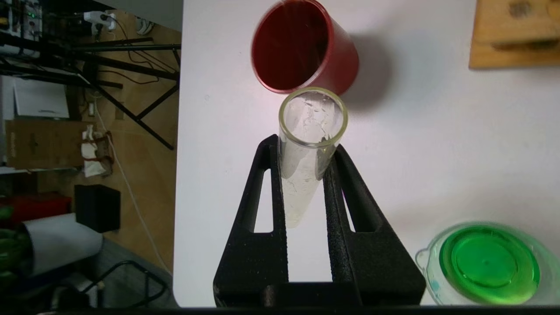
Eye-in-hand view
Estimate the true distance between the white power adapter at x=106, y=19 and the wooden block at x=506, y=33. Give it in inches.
95.4
